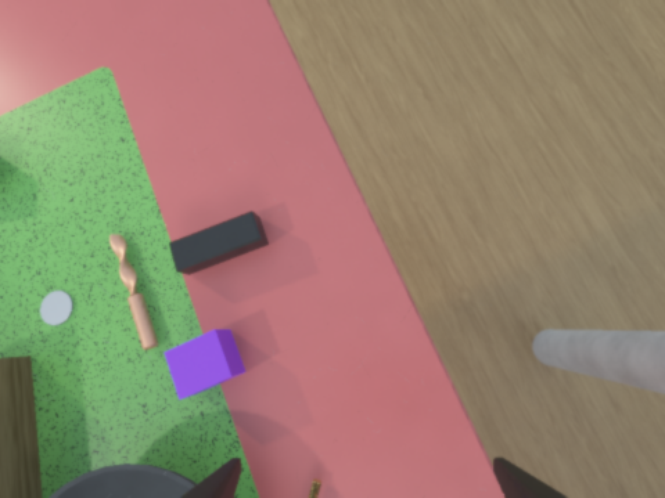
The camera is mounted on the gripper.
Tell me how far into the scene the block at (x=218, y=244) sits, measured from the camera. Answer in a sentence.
It's about 11.2 inches away.

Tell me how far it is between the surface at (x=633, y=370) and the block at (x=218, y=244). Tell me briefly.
Approximately 25.1 inches.

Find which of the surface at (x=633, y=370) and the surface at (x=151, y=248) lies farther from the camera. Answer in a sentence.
The surface at (x=633, y=370) is the farther one.

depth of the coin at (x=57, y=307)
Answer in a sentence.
I'd estimate 12.3 inches.

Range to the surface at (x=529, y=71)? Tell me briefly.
45.8 inches.

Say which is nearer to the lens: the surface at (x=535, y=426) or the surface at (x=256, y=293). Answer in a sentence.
The surface at (x=256, y=293) is the nearer one.

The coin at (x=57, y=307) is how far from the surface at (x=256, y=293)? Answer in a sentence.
That's roughly 6.0 inches.

